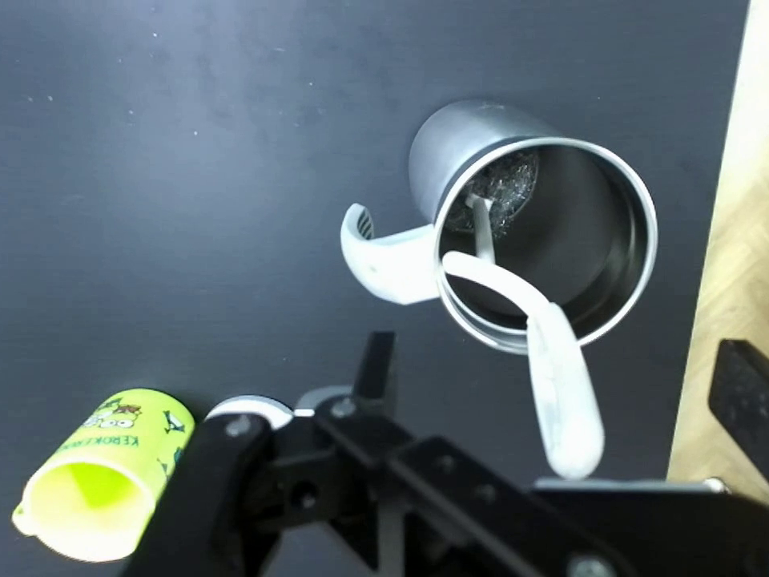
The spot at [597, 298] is 8.5 in above the table.
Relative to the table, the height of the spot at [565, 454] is 12.1 in.
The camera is 17.2 in above the table.
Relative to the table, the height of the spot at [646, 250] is 9.2 in.
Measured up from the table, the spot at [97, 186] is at 0.0 in.
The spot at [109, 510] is 2.0 in above the table.
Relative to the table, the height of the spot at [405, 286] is 8.6 in.
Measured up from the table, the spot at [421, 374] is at 0.0 in.
